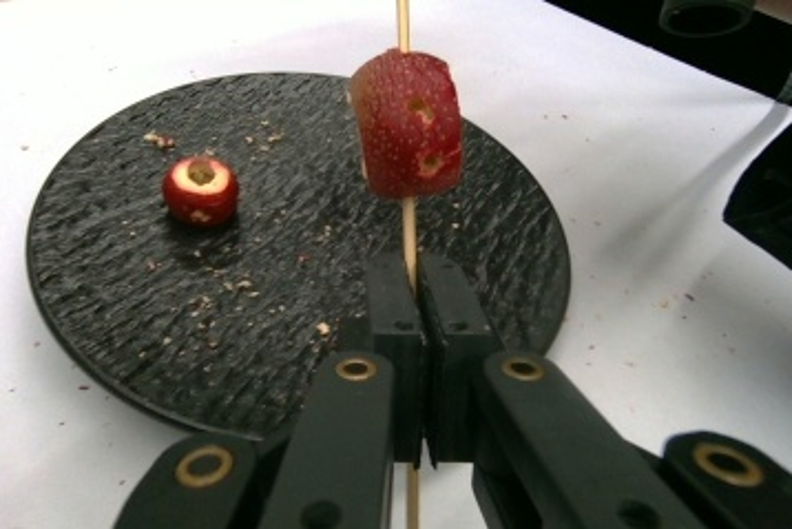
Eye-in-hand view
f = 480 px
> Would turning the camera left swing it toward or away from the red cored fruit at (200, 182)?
toward
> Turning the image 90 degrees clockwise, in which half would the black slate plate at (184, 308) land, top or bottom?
top
